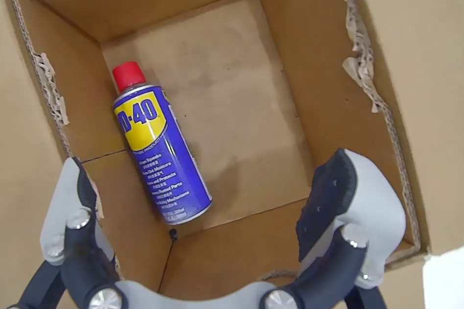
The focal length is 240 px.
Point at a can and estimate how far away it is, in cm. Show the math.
Position in the image: (143, 110)
Opposite edges: (122, 64), (191, 220)
Size in pixels = sqrt((191 - 122)**2 + (220 - 64)**2) = 171 px
Physical size ~ 19.2 cm
Depth = focal length * physical size / size in pixels = 240 * 19.2 / 171 = 26.9 cm
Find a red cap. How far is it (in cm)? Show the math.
Position in the image: (127, 74)
Opposite edges: (114, 80), (141, 70)
Size in pixels = sqrt((141 - 114)**2 + (80 - 70)**2) = 29 px
Physical size ~ 3.2 cm
Depth = focal length * physical size / size in pixels = 240 * 3.2 / 29 = 26.5 cm
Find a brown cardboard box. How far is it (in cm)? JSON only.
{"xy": [234, 10], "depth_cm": 30.0}
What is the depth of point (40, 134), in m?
0.164
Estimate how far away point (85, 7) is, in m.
0.224
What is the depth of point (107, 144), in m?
0.234
